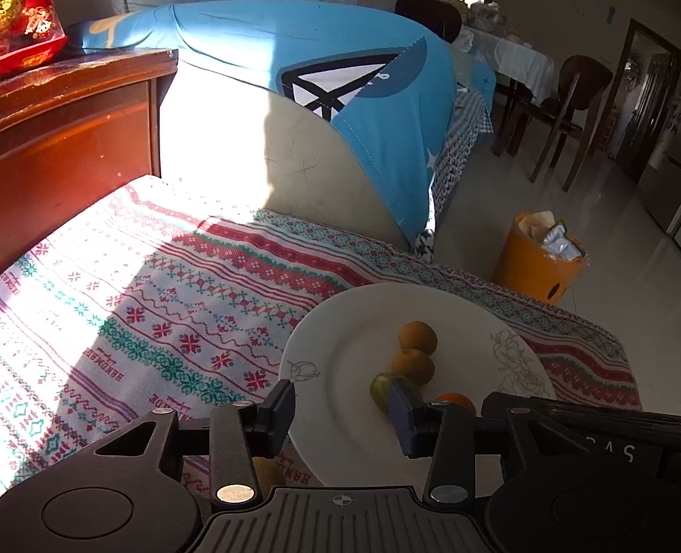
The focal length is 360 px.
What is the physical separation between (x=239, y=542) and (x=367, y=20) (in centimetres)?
35.1

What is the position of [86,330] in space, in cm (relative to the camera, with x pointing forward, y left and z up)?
(22.3, 19.0, -3.7)

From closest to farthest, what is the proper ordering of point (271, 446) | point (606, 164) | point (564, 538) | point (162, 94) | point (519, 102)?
1. point (564, 538)
2. point (271, 446)
3. point (162, 94)
4. point (519, 102)
5. point (606, 164)

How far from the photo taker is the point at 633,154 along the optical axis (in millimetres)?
3254

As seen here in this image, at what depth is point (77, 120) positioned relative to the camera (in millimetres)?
260

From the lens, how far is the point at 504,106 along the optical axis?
2.79m

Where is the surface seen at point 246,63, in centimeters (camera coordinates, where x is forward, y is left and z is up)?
(31.1, 9.3, 21.3)

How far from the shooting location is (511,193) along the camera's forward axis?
1.63m

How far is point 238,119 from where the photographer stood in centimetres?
35.2

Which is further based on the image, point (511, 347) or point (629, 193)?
point (629, 193)

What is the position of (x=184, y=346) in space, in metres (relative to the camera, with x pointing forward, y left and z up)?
(0.236, 0.110, -0.048)

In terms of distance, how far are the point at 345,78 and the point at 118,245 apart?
0.26m

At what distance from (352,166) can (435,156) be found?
79 mm

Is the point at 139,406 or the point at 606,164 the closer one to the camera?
the point at 139,406

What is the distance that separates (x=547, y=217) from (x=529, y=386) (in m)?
0.66

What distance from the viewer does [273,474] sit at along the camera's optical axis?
166 mm

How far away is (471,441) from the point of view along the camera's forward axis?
7.7 centimetres

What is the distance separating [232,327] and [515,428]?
0.729ft

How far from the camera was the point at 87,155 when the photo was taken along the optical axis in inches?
11.54

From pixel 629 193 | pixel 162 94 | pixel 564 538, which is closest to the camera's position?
pixel 564 538

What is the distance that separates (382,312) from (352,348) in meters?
0.05

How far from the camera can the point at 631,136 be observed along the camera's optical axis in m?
3.33
